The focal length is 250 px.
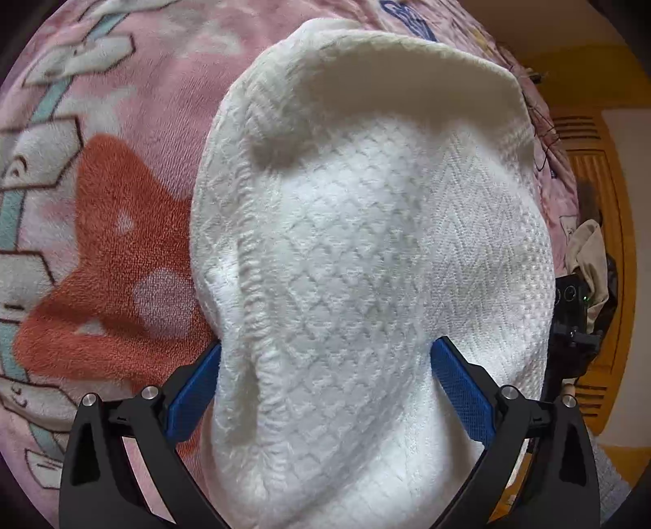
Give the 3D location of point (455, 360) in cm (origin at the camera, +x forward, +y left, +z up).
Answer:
(9.0, -5.3, -3.7)

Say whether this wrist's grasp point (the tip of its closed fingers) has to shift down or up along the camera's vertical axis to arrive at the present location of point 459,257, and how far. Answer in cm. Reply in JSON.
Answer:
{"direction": "up", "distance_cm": 4.2}

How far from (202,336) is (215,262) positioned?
0.033m

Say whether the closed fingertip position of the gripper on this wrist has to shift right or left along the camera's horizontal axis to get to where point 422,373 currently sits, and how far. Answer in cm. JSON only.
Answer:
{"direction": "right", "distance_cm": 4.5}

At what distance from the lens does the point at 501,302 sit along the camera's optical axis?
0.116m

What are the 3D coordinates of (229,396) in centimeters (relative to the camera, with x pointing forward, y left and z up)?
(8.2, 3.8, -4.8)

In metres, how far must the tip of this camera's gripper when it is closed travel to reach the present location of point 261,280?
0.060

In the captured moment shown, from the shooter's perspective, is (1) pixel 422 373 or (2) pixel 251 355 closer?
(2) pixel 251 355

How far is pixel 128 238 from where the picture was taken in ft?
0.238

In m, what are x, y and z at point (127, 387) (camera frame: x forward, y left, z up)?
(0.070, 0.083, -0.048)

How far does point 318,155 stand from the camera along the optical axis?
0.314 feet

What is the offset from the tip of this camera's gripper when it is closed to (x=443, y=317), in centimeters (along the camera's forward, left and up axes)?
(-1.9, -5.6, 1.3)

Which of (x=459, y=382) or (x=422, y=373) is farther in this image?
(x=422, y=373)

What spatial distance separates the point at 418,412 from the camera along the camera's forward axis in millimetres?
102

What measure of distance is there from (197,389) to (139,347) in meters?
0.030

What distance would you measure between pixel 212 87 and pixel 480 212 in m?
0.150

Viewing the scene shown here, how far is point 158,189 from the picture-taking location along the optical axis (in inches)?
3.10

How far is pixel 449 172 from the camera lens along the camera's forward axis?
114mm

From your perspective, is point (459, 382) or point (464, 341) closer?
point (459, 382)

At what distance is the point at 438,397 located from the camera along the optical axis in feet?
0.340

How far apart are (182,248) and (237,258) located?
0.025 m

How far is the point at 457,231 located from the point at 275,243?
0.283ft

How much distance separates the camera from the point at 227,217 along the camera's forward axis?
87 millimetres

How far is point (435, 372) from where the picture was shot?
10.5 centimetres

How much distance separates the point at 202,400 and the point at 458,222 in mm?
139
